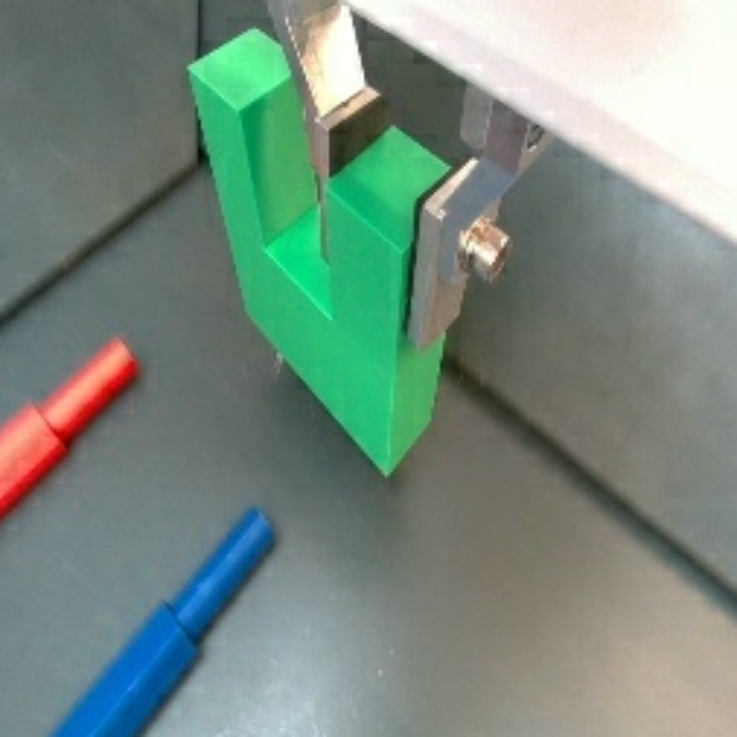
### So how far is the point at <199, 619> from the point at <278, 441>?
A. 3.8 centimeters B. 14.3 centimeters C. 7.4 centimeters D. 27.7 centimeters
C

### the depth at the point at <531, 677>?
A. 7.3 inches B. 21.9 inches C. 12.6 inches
A

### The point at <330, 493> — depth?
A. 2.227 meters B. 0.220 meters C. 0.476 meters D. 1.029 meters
B

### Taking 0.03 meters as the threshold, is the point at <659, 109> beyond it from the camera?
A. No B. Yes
B

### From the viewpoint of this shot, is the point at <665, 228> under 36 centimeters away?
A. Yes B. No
A

